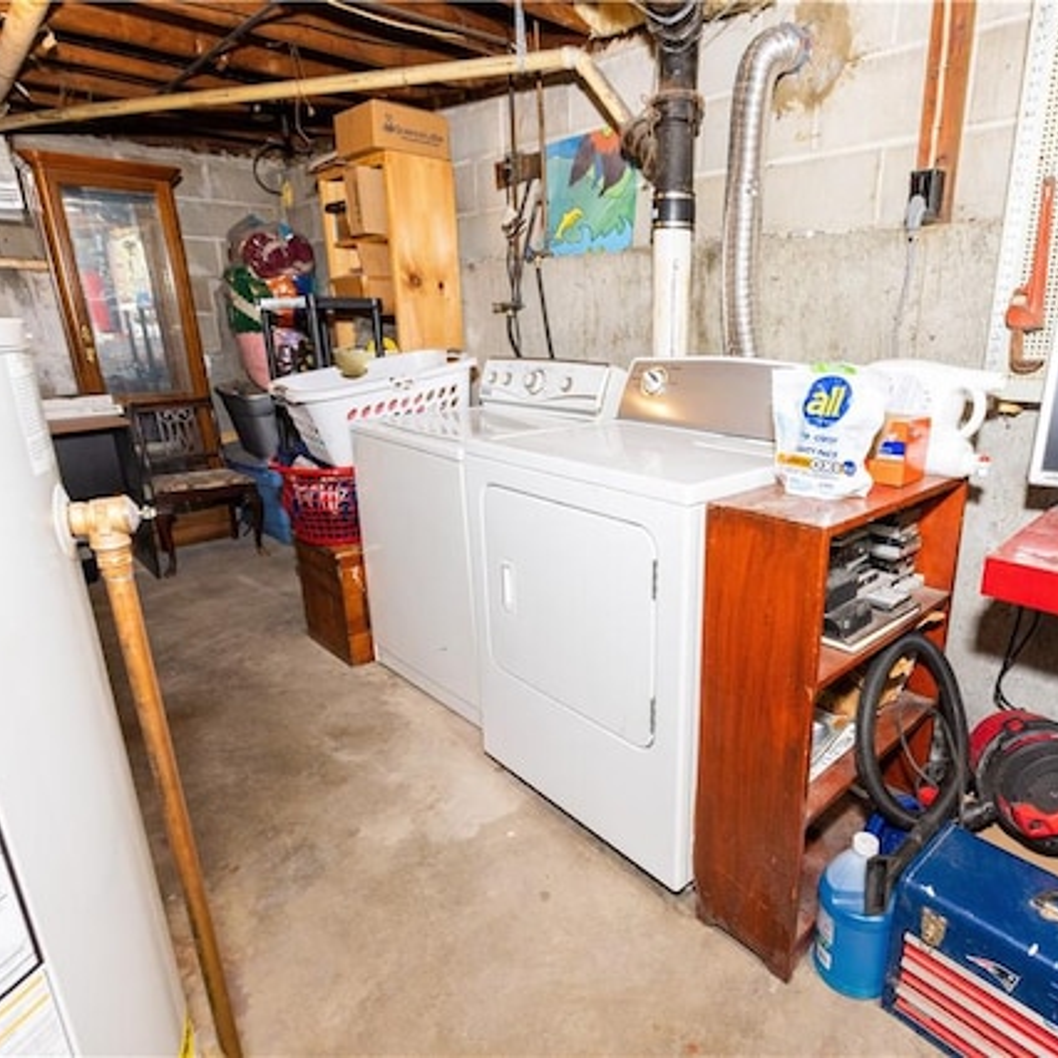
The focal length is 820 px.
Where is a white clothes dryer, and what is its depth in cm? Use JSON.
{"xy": [609, 597], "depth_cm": 152.4}
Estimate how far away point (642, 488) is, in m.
1.414
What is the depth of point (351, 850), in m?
1.777
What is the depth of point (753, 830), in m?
1.443
